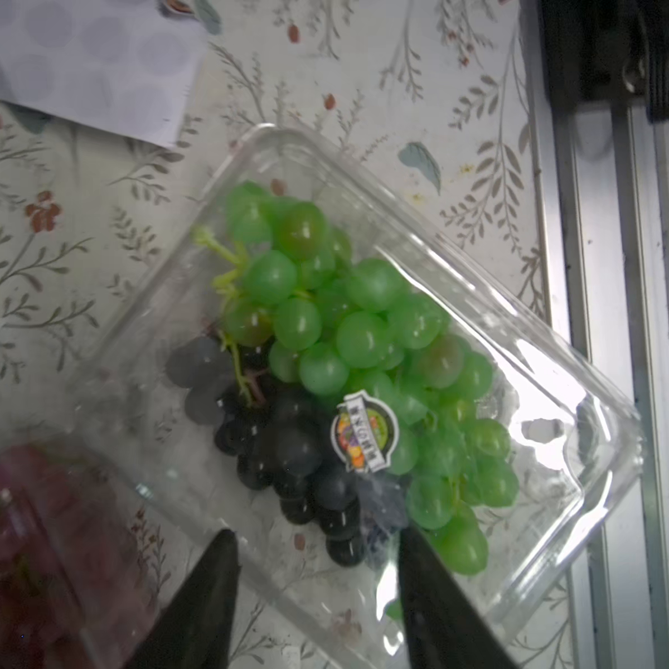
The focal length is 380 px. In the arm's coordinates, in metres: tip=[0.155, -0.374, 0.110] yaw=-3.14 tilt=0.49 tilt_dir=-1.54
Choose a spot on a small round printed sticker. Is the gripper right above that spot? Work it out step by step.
Small round printed sticker: pixel (363, 430)
Spot straight below the gripper: (316, 477)
Error right in the image: about 0.015 m
Error up in the image: about 0.022 m
Image right, in the arm's axes = (cos(yaw), sin(yaw)) = (cos(-3.14), sin(-3.14)) = (-1.000, -0.002)
Image up, in the arm's axes = (-sin(yaw), cos(yaw)) = (0.002, -1.000)
Move = error right * image right + error up * image up = 0.015 * (-1.000, -0.002) + 0.022 * (0.002, -1.000) = (-0.015, -0.022) m
New position = tip + move = (0.155, -0.374) + (-0.015, -0.022) = (0.140, -0.396) m
Distance to move = sqrt((-0.015)^2 + (-0.022)^2) = 0.027 m
Lined up (within 0.02 m)? 0.027 >= 0.02, so no
